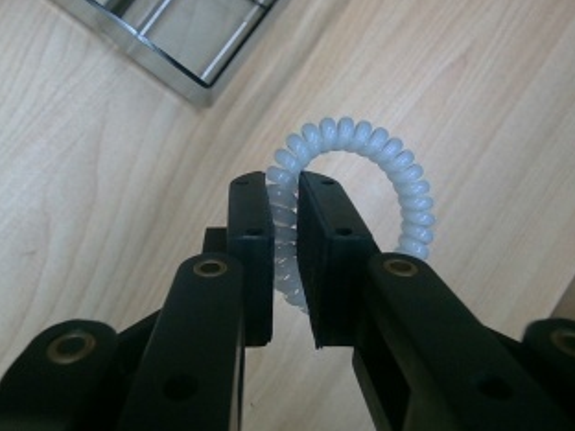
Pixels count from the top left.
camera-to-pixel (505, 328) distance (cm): 22.7
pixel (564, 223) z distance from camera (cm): 23.2
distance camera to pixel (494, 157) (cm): 22.4
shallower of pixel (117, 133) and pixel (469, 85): pixel (117, 133)
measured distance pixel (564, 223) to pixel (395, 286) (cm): 20.7
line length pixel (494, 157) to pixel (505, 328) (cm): 9.3
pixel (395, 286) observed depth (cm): 7.3
